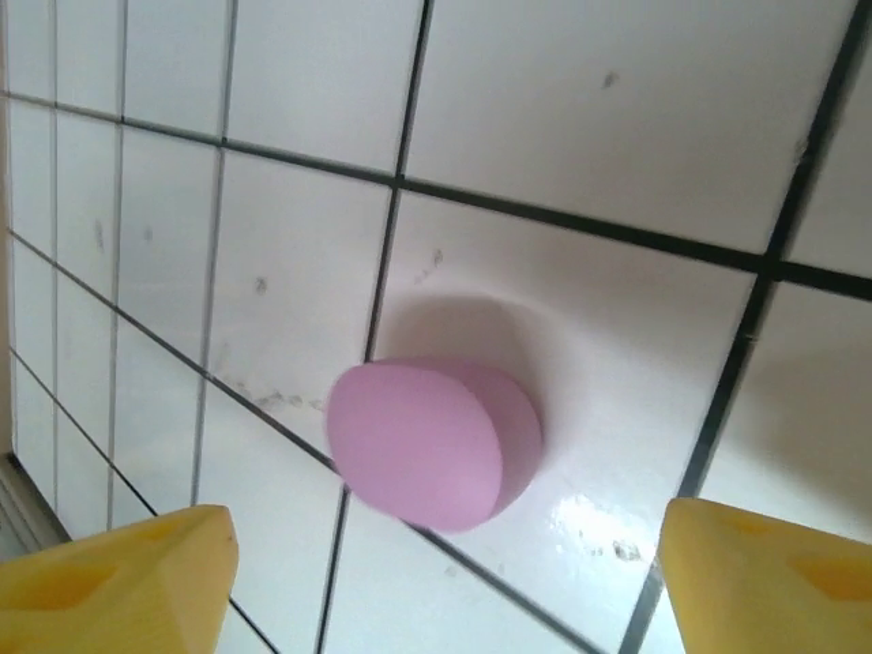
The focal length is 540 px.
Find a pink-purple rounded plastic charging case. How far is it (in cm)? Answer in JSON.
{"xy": [433, 439], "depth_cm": 12.8}
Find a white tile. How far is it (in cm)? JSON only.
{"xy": [601, 109], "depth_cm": 11.9}
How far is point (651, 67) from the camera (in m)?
0.11
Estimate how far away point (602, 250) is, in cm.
12.2
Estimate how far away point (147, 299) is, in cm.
27.4
